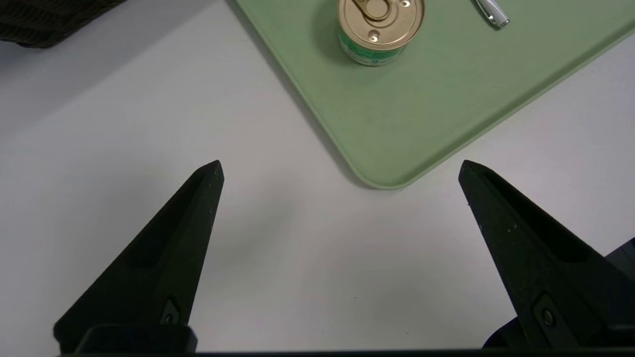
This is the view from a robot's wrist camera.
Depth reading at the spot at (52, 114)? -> Roughly 27.7 cm from the viewpoint.
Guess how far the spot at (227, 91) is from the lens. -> Maybe 27.5 cm.
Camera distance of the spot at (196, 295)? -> 26.7 cm or so.
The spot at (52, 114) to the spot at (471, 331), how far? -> Around 40.2 cm.
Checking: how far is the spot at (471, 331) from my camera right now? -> Close to 26.0 cm.
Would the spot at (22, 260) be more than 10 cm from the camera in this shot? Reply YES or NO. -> YES
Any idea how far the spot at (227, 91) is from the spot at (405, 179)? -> Straight line: 16.8 cm.
